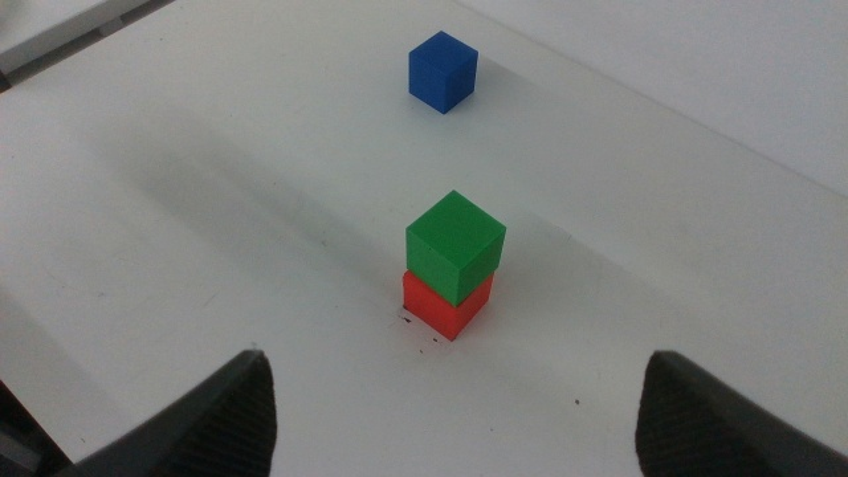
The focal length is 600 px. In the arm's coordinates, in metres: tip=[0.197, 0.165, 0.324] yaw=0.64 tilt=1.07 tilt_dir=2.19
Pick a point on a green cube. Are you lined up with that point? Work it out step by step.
Green cube: pixel (455, 236)
Spot straight below the gripper: below the image
Offset right in the image ~ 0.023 m
Offset up in the image ~ 0.211 m
Image right, in the arm's axes = (cos(yaw), sin(yaw)) = (cos(0.64), sin(0.64)) = (0.802, 0.597)
Image up, in the arm's axes = (-sin(yaw), cos(yaw)) = (-0.597, 0.802)
Move = offset right * image right + offset up * image up = 0.023 * (0.802, 0.597) + 0.211 * (-0.597, 0.802) = (-0.108, 0.183) m
Goal = tip + move = (0.197, 0.165) + (-0.108, 0.183) = (0.089, 0.348) m
Distance to move = sqrt((-0.108)**2 + 0.183**2) = 0.212 m
Lined up (within 0.02 m)? 0.212 >= 0.02, so no
